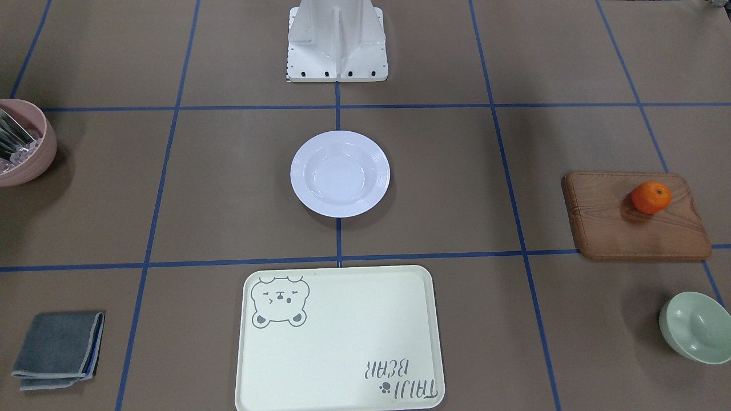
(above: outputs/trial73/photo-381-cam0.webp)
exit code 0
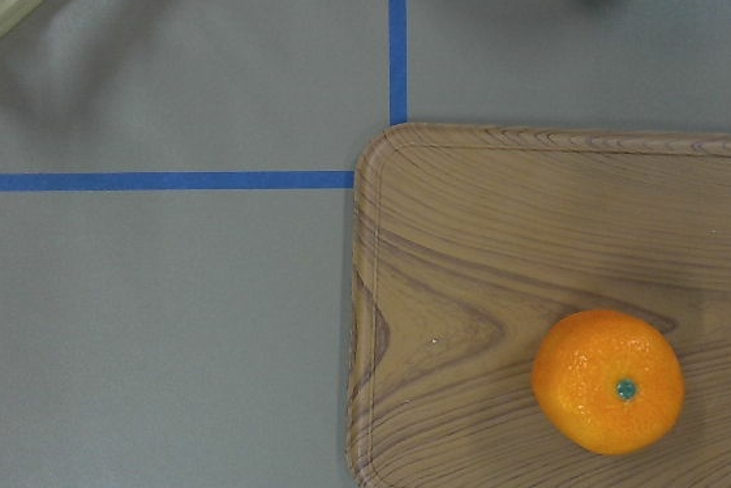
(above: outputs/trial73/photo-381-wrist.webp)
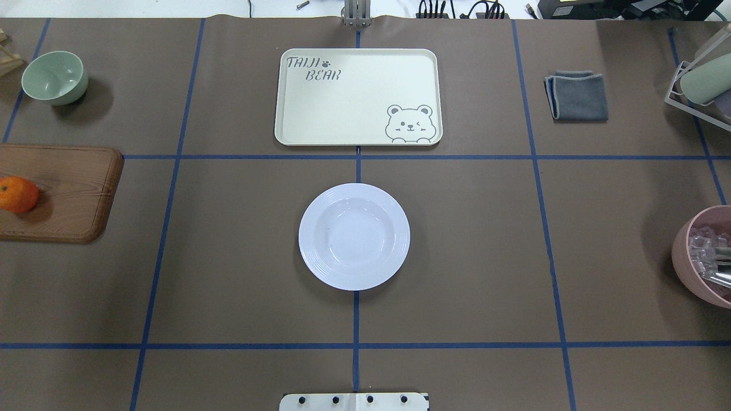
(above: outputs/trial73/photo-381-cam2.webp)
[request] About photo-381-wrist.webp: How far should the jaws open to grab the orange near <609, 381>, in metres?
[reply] 0.069
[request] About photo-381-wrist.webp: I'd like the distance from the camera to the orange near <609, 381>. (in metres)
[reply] 0.289
